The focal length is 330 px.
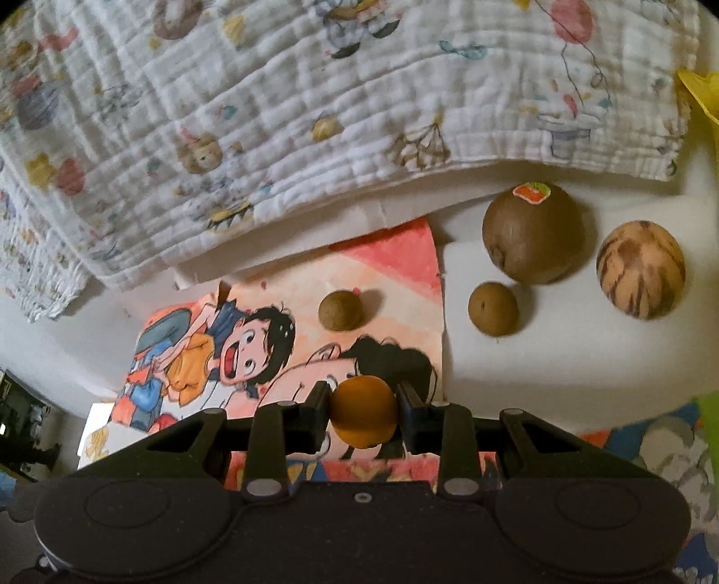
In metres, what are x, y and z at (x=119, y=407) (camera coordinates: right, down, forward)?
(-0.267, 0.107, 0.286)

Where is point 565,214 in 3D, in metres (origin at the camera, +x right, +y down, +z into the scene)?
(0.108, -0.051, 0.151)

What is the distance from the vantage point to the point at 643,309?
0.393ft

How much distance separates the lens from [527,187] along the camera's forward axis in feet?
0.52

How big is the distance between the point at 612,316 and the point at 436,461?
0.12 metres

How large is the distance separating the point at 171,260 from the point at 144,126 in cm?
9.8

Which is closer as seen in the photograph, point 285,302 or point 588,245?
point 588,245

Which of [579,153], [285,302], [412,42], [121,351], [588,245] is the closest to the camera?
[412,42]

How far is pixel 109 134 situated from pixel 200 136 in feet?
0.23

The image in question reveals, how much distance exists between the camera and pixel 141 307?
0.37m

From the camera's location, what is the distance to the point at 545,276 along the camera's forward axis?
16.3 cm

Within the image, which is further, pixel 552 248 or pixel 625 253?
pixel 552 248

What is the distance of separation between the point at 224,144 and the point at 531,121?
0.548 ft

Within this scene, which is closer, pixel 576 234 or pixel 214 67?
pixel 214 67

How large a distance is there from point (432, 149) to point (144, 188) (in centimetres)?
18.1

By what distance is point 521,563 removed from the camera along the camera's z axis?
35 mm

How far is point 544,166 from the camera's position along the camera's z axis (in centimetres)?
16.4

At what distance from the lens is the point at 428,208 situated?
0.20m

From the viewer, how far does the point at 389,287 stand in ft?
0.75

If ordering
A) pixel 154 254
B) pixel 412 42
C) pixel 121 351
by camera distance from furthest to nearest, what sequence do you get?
pixel 121 351, pixel 154 254, pixel 412 42

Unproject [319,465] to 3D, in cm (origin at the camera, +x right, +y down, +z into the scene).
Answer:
(-2.4, 8.5, 16.9)

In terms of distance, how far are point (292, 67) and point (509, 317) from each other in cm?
16.7

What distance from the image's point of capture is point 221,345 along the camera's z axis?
27.7 centimetres
